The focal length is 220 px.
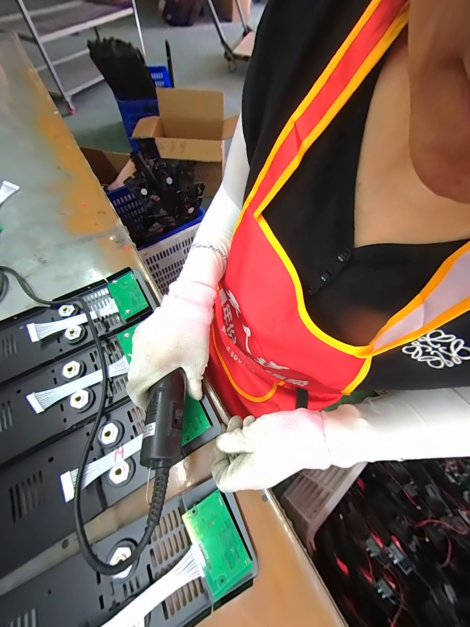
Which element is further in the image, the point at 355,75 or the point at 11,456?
the point at 11,456

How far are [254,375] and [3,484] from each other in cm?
37.0

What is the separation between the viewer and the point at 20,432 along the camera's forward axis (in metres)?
0.275

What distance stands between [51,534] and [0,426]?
5.62 inches

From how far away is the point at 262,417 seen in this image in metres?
0.246

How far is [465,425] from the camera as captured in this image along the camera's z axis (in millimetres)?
222

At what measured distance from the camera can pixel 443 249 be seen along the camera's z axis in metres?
0.139

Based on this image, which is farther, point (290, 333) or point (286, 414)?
point (286, 414)

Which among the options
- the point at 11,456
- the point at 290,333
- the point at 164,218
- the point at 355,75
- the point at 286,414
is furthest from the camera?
the point at 164,218

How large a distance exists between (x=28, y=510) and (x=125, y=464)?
0.106 m

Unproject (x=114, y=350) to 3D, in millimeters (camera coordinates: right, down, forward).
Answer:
(-178, 55, 330)

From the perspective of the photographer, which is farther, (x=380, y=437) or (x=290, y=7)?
(x=380, y=437)

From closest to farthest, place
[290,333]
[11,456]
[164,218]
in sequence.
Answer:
[290,333], [11,456], [164,218]

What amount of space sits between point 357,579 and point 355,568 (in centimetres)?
1.5

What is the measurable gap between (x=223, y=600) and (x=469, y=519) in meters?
0.796

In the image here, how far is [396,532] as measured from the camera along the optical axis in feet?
1.733

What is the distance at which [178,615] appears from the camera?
0.213 m

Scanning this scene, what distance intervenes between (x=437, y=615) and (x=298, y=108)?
37.11 inches

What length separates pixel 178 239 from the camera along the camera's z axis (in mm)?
1034

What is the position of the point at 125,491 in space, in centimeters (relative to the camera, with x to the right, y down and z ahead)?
(-12.4, 20.2, 25.3)

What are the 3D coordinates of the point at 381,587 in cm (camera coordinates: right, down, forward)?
(28.6, 53.6, 43.5)

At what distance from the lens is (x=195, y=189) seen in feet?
3.077

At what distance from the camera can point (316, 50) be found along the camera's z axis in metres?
0.143
